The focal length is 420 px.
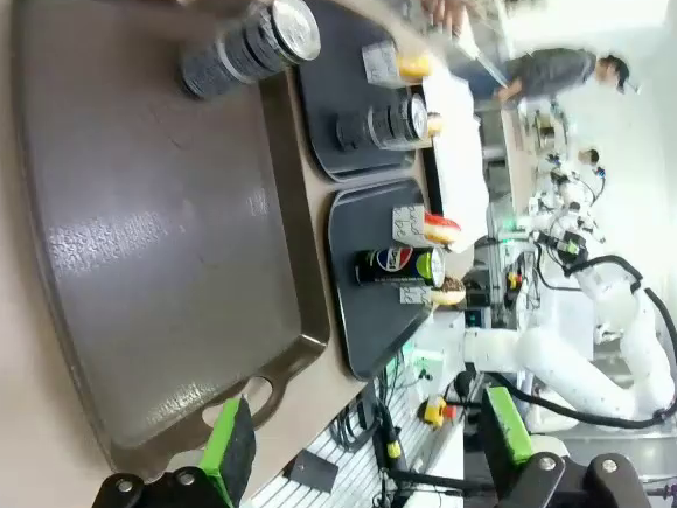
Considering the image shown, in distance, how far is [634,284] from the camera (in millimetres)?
973

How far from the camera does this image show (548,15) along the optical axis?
3255 millimetres

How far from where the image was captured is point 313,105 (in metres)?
0.498

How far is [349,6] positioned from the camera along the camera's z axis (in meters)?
0.584

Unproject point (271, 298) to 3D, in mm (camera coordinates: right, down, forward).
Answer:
(-68, 45, 424)

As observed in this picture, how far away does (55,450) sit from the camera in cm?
22.1

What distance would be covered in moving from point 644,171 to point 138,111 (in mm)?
4336

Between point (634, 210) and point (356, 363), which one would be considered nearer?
point (356, 363)

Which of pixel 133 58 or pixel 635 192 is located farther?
pixel 635 192

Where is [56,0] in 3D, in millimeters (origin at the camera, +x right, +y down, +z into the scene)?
(-207, -190, 222)

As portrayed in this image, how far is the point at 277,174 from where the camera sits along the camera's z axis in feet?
1.425

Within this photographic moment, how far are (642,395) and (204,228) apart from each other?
1.031m

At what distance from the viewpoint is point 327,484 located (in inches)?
28.68

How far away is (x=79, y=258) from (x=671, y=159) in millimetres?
4444

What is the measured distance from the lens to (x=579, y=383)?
0.859m

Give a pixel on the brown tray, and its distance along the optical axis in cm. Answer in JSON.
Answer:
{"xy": [161, 239], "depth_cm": 31.4}

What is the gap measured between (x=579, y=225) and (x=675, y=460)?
341.4 centimetres

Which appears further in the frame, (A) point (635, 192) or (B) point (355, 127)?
(A) point (635, 192)
